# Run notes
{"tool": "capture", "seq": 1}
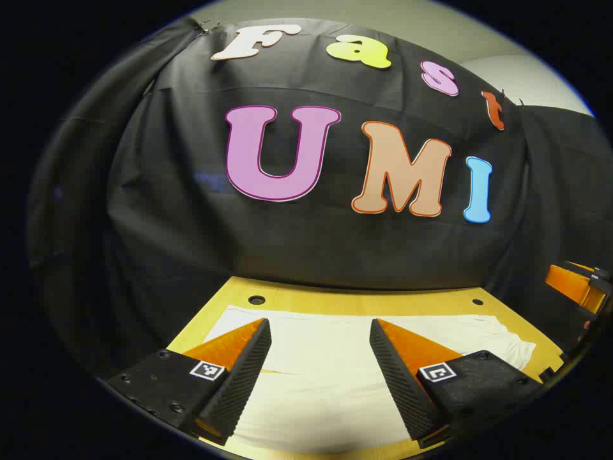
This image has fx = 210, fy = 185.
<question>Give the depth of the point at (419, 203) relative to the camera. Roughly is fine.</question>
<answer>~51 centimeters</answer>
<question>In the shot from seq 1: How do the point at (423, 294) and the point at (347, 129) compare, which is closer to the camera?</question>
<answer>the point at (347, 129)</answer>
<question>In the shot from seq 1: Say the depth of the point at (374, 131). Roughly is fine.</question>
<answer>~46 centimeters</answer>
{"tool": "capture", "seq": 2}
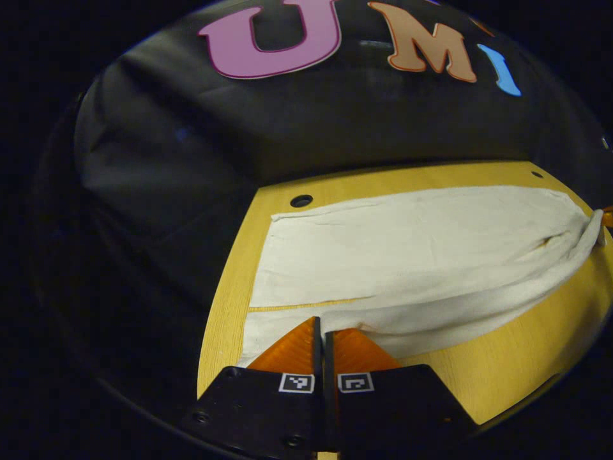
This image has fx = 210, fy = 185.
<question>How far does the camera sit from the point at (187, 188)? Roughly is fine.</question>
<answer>~49 centimeters</answer>
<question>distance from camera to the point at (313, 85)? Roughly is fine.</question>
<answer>~36 centimeters</answer>
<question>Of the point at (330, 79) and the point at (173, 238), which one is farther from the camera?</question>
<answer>the point at (173, 238)</answer>
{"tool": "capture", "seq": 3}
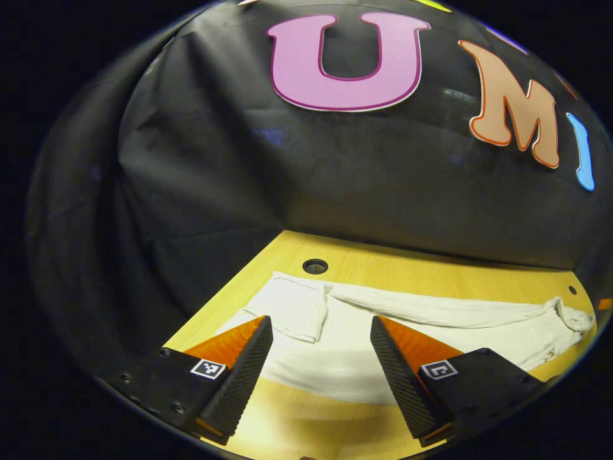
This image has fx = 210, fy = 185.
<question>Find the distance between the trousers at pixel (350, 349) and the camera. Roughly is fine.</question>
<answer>~23 centimeters</answer>
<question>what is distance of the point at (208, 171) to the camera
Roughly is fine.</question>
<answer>~44 centimeters</answer>
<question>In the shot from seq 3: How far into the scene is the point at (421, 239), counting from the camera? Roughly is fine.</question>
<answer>~40 centimeters</answer>
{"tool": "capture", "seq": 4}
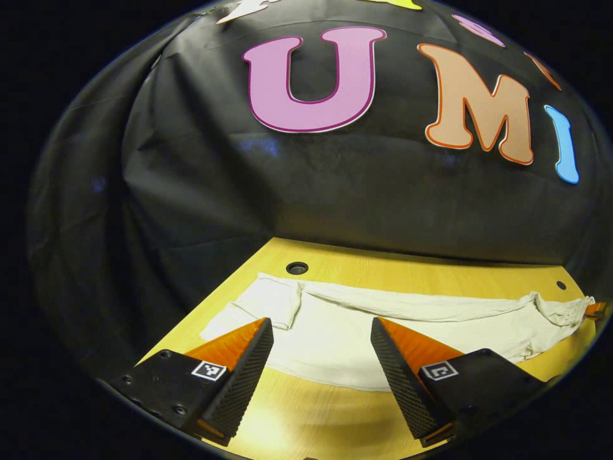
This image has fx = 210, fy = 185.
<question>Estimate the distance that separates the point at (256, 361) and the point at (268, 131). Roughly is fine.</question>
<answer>~44 centimeters</answer>
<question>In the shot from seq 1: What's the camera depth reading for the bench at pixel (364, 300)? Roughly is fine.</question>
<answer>~56 centimeters</answer>
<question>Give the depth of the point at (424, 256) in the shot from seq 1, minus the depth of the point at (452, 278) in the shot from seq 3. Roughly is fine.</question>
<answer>22 centimeters</answer>
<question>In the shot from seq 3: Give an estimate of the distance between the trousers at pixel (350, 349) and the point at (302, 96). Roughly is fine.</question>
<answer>~47 centimeters</answer>
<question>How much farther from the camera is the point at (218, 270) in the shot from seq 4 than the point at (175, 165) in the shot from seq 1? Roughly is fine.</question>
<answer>11 centimeters</answer>
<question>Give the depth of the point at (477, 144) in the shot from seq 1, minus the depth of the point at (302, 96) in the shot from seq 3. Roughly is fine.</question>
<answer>14 centimeters</answer>
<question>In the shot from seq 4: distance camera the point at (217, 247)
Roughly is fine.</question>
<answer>~59 centimeters</answer>
